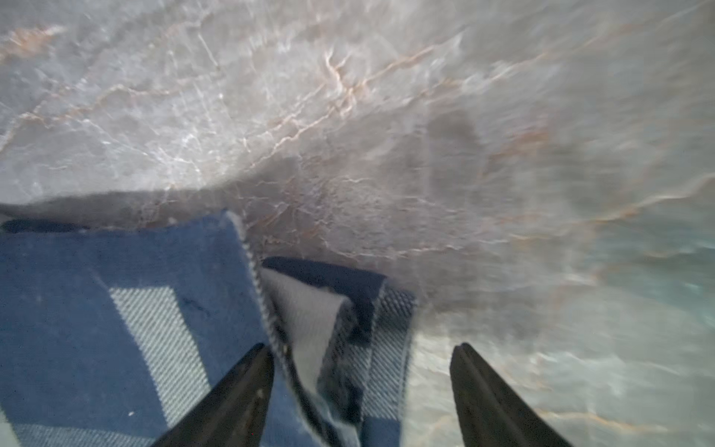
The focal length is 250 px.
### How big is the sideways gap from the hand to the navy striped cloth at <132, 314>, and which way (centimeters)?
10.1 centimeters left.

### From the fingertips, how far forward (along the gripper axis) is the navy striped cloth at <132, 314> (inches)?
0.7 inches.

